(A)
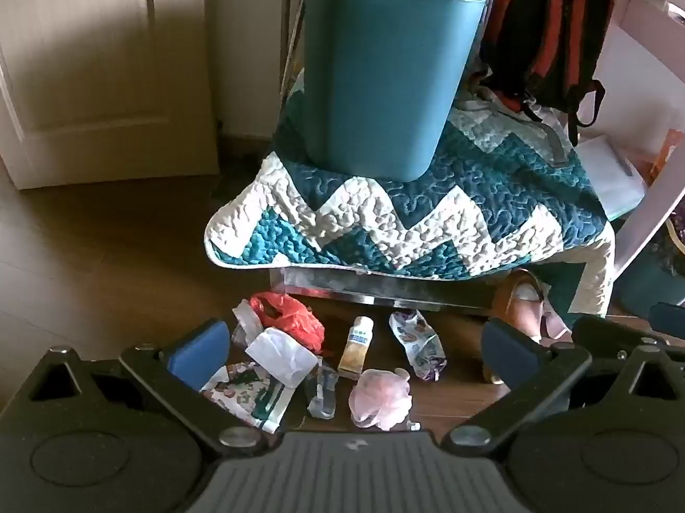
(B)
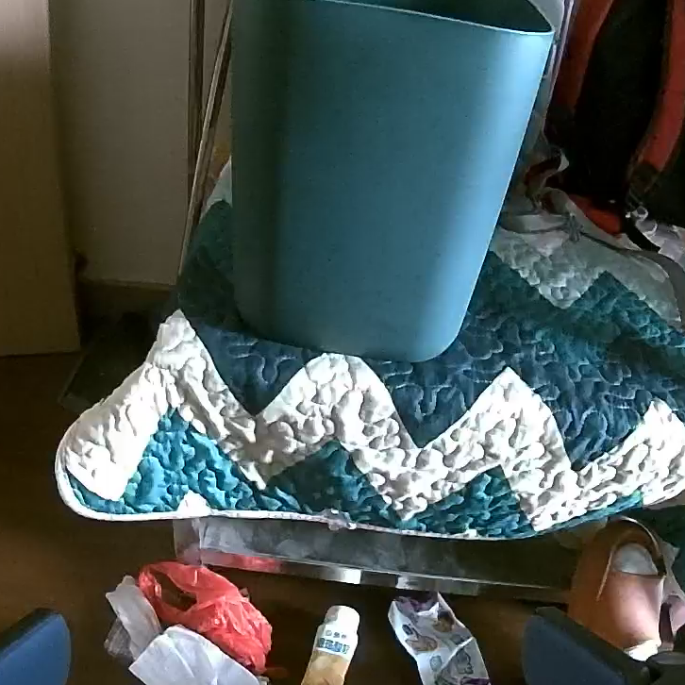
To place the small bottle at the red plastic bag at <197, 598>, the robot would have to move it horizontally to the left in the image.
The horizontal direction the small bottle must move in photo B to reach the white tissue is left.
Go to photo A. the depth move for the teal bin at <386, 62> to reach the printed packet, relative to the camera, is farther
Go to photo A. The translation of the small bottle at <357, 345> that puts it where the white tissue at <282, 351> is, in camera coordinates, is 14.6 centimetres left, 0.5 centimetres down and 4.0 centimetres back.
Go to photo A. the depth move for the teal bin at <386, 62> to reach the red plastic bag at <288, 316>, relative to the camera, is farther
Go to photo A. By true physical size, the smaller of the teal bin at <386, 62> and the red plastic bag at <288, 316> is the red plastic bag.
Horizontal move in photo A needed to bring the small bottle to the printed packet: left.
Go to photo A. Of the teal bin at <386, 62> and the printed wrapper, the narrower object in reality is the printed wrapper.
